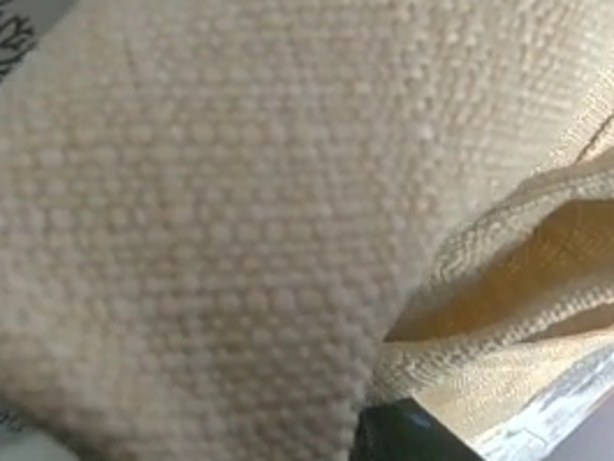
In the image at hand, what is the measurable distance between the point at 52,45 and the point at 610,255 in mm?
78

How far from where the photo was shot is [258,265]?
0.228ft

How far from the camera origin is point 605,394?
62.9 cm

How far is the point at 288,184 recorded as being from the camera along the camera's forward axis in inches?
2.75

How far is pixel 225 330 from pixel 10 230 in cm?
1.7

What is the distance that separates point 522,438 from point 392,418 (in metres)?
0.42

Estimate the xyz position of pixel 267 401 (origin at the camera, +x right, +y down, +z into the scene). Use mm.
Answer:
(-3, 13, 70)

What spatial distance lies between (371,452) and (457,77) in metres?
0.04

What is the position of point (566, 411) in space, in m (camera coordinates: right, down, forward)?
(0.153, 0.107, 0.534)

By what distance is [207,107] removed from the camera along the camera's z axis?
6.9 centimetres

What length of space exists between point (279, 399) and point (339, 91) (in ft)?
0.08

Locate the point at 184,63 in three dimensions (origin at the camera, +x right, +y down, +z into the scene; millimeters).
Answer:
(-9, -13, 69)

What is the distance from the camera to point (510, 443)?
47.7 cm

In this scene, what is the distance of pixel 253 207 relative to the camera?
0.07 m

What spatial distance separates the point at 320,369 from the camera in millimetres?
71

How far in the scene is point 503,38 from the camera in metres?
0.07

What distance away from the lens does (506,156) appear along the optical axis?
7.7 centimetres

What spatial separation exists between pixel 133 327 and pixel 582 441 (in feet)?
2.21
